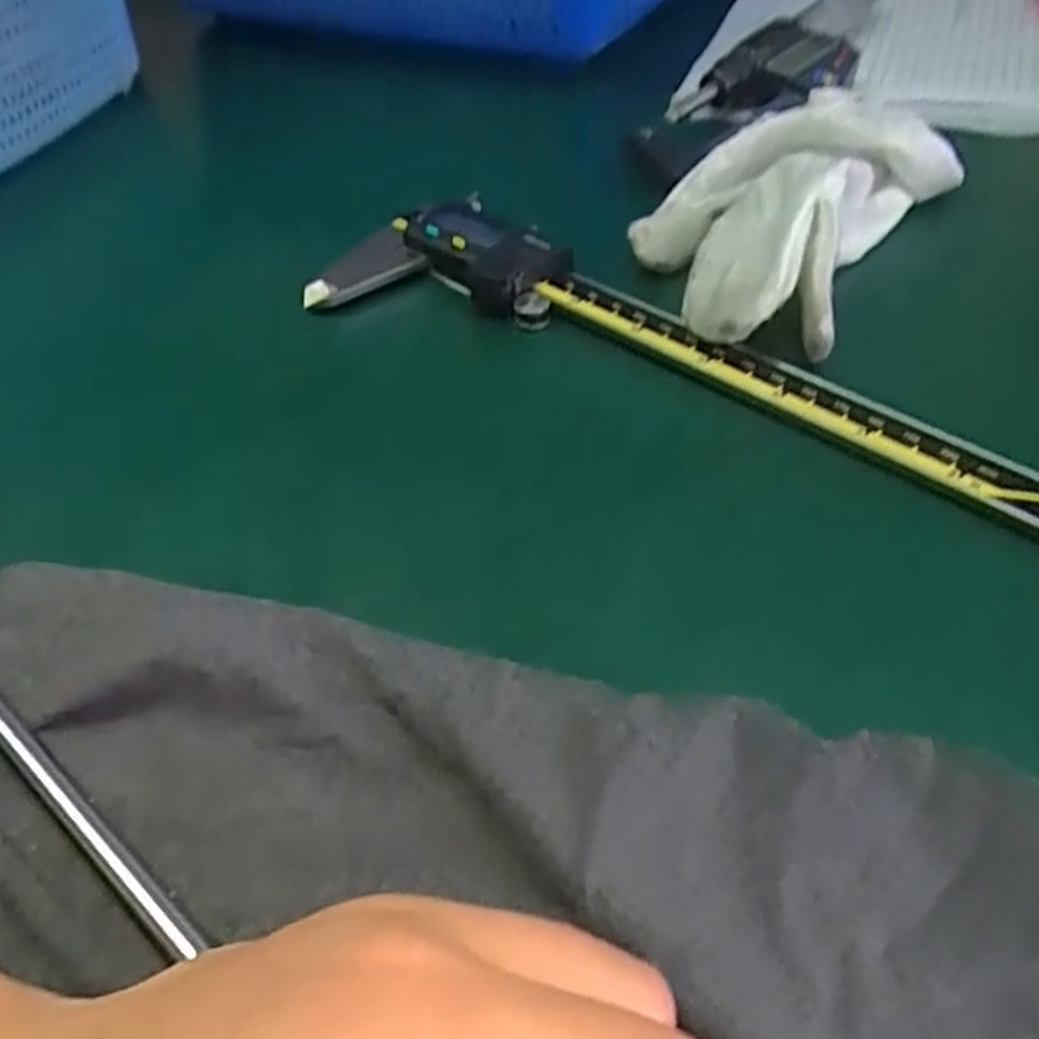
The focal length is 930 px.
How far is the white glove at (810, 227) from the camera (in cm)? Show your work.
Endpoints: (689, 329), (908, 112)
True size ≈ 9.9 cm
Size in the image = √((908 - 689)² + (329 - 112)²) = 308 px
Depth = focal length · true size / size in the image = 930 · 9.9 / 308 = 29.9 cm
